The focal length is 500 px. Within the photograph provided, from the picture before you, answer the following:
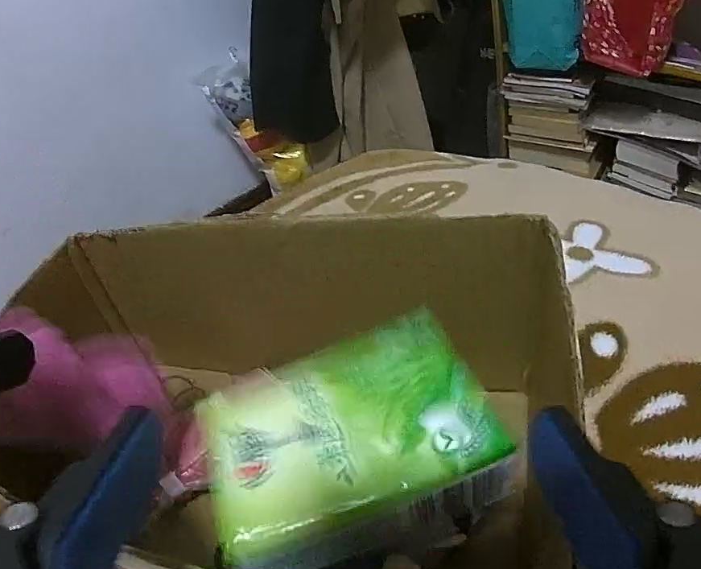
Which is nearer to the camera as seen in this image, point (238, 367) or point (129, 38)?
point (238, 367)

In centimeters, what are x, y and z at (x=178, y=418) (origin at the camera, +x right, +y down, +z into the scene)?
(-8.9, 7.0, 24.1)

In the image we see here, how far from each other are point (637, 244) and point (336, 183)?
32.0 cm

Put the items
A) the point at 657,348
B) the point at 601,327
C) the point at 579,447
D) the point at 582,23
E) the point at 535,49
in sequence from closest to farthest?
the point at 579,447 → the point at 657,348 → the point at 601,327 → the point at 582,23 → the point at 535,49

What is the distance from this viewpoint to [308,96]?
1.017 metres

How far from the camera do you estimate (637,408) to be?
226 millimetres

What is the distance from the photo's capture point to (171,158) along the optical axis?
1.129 metres

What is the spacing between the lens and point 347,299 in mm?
228

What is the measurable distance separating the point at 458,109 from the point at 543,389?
102.9 centimetres

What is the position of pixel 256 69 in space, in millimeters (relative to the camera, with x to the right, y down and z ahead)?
(-206, -469, 1001)

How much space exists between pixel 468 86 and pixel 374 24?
0.876ft

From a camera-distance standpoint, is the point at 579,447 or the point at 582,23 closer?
the point at 579,447

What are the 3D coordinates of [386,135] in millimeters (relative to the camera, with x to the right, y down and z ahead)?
(84, -345, 1115)

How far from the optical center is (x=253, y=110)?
1057 mm

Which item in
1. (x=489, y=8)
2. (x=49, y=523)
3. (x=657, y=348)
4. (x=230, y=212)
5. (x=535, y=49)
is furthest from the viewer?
(x=230, y=212)

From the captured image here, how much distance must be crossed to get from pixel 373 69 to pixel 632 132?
22.64 inches

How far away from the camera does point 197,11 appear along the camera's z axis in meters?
1.010

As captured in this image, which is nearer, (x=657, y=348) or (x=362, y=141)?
(x=657, y=348)

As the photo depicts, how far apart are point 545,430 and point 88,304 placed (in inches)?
9.82

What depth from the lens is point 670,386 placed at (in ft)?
0.758

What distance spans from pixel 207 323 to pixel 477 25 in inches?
41.79

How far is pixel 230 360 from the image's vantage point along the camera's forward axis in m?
0.281

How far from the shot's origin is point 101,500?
74mm
